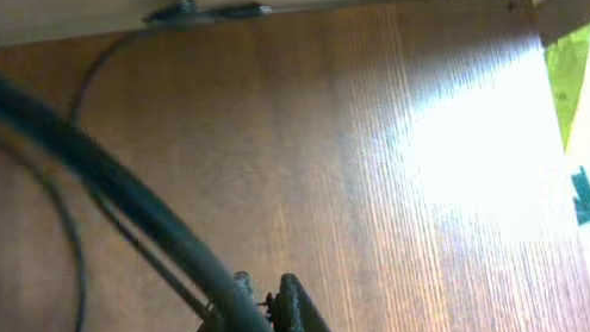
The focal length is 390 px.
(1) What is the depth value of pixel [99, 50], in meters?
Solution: 0.255 m
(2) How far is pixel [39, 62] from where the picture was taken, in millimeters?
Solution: 252 mm
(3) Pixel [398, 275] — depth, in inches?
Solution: 10.0 in
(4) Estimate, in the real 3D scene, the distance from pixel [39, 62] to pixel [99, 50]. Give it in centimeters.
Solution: 4.2 cm
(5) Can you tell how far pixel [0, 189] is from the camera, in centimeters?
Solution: 24.3 cm
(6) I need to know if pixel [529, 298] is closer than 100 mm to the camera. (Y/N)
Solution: N
